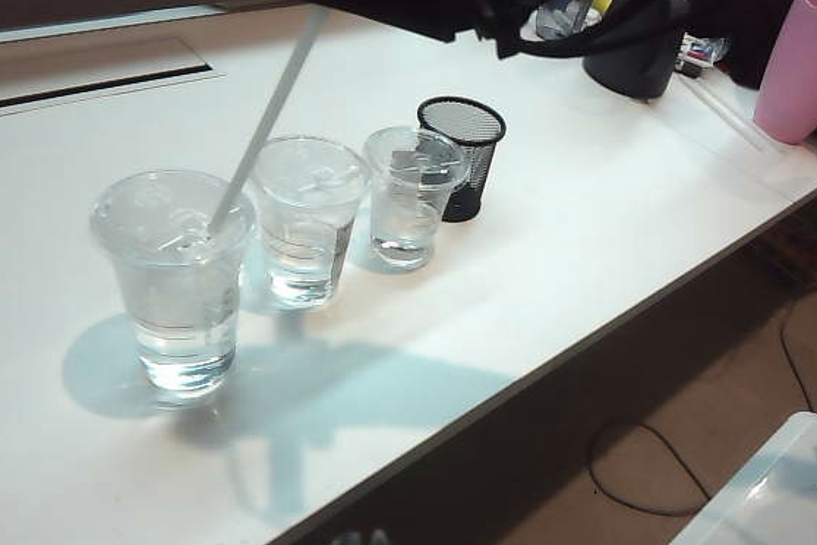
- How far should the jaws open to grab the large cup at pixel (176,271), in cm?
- ~7.6 centimetres
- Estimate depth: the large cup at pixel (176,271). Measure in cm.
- ~39.1 centimetres
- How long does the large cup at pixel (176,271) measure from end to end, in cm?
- ~15.2 centimetres
